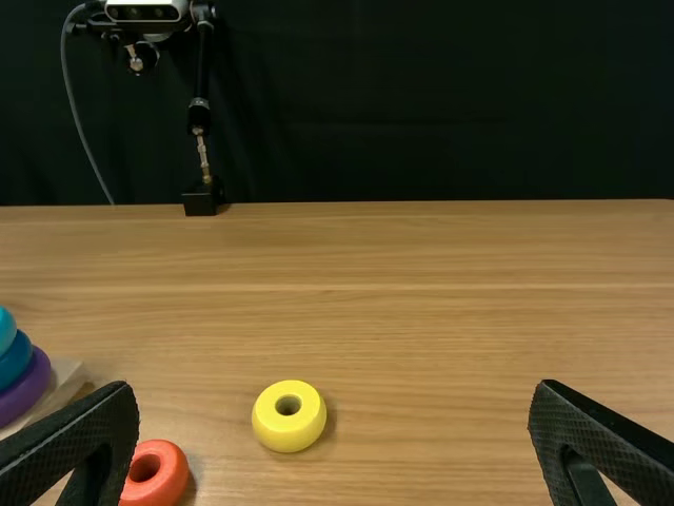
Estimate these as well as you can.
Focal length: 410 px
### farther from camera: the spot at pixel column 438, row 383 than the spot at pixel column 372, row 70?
no

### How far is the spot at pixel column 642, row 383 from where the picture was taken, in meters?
0.300

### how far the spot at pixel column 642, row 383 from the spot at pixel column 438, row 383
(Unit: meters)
0.151

